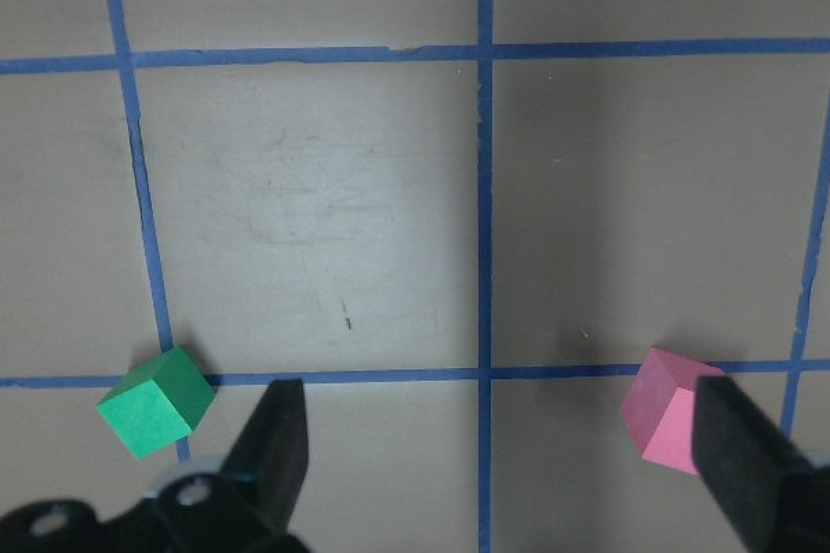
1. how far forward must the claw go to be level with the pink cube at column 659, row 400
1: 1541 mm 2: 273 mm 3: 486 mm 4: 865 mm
2
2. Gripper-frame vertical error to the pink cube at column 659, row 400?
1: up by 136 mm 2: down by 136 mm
2
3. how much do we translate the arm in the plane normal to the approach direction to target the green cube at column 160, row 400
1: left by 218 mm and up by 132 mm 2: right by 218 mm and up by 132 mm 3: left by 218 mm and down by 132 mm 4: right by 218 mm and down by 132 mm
3
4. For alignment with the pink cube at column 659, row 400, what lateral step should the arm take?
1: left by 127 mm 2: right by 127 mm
2
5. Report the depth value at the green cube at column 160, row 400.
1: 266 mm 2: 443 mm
2
